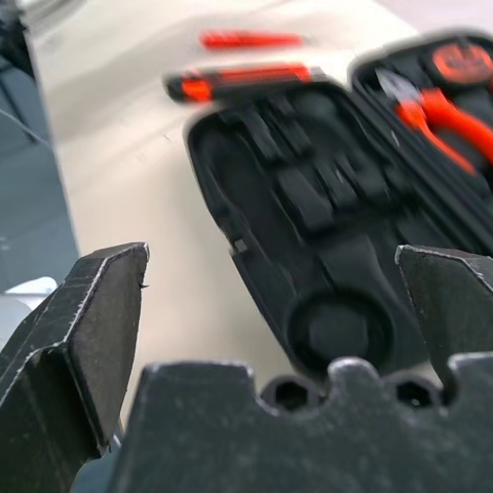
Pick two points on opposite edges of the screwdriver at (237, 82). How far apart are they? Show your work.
Physical size: about 14.1 cm
Edges: (165, 87), (313, 78)
Apparent size = sqrt((313 - 165)^2 + (87 - 78)^2) = 148 px
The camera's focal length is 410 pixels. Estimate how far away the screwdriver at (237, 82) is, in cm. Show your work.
Depth = focal length * physical size / apparent size = 410 * 14.1 / 148 = 39.1 cm
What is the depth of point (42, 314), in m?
0.063
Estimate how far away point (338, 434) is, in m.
0.043
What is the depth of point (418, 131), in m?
0.301
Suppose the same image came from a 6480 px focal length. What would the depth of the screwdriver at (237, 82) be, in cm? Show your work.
Depth = focal length * physical size / apparent size = 6480 * 14.1 / 148 = 617.4 cm
